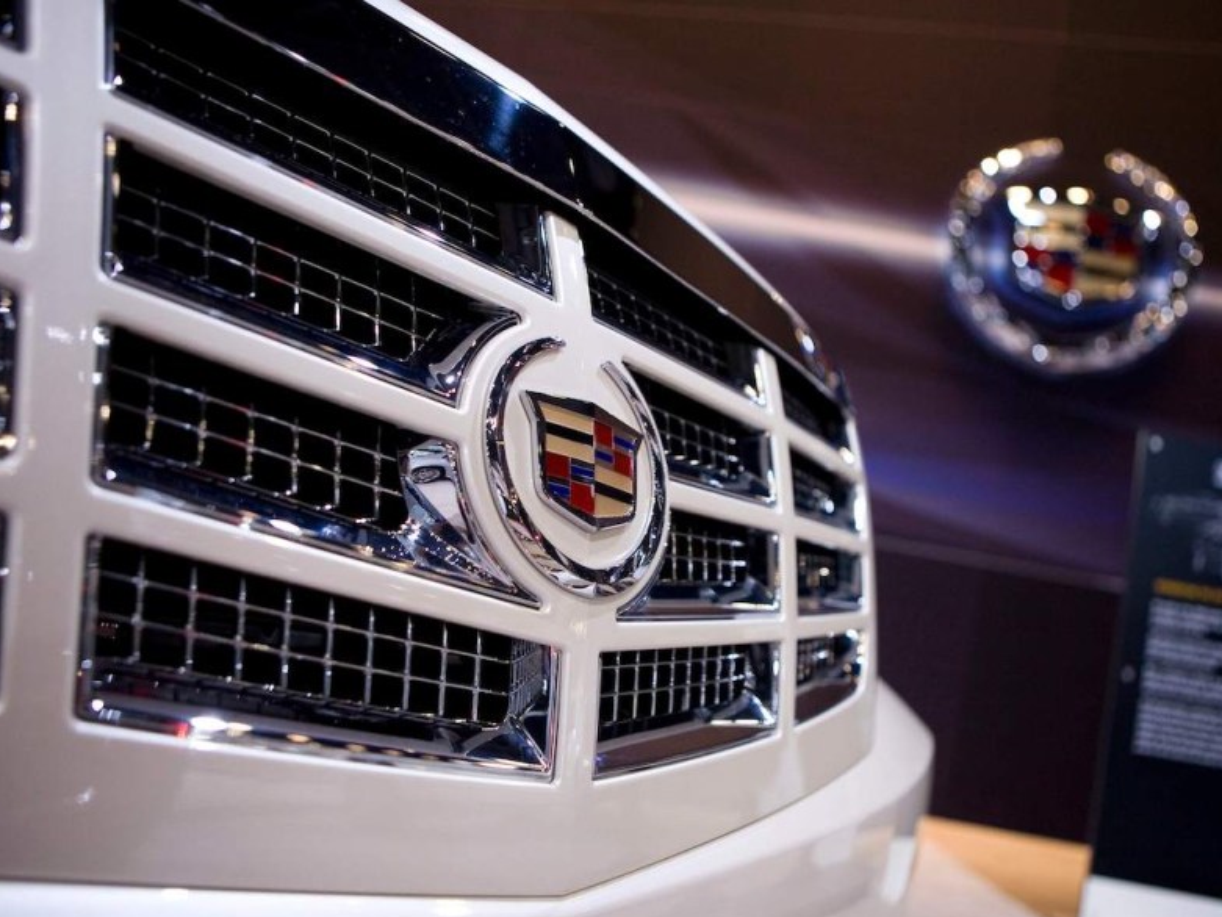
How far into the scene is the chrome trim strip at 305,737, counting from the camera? 96.2 centimetres
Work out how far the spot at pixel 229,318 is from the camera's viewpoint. 94.0 centimetres
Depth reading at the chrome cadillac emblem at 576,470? 108.9 centimetres
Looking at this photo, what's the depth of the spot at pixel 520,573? 106.0 centimetres
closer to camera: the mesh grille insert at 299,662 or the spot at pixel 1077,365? the mesh grille insert at 299,662
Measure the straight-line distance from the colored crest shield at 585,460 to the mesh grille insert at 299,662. 22.3 centimetres
